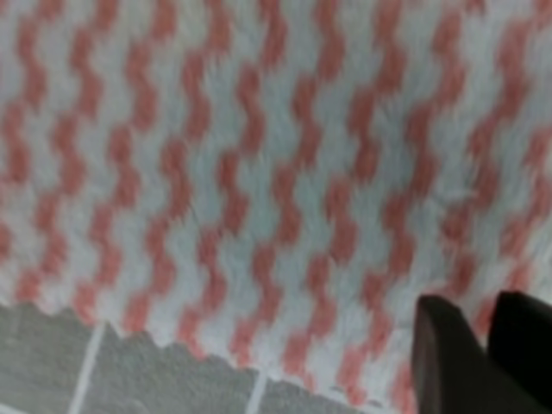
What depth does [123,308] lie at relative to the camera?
0.150m

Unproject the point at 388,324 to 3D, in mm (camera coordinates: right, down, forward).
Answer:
(33, 28, 144)

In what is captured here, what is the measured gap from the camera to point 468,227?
13.9 cm

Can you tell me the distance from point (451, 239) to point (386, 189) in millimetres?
22

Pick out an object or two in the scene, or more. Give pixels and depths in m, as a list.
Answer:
- towel (242, 172): 0.143 m

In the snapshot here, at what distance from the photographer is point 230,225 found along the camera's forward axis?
0.475ft

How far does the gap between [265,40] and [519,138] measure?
0.070 m

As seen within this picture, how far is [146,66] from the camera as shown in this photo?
14.2cm

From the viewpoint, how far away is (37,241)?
150 millimetres

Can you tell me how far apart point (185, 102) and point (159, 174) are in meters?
0.021

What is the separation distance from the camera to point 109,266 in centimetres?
14.9

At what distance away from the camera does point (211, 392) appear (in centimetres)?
15.2

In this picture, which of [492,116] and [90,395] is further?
[90,395]

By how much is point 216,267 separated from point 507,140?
0.084 m

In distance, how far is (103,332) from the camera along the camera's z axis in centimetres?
15.2

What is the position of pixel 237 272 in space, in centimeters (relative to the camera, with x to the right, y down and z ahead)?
(-0.8, 1.4, 14.6)
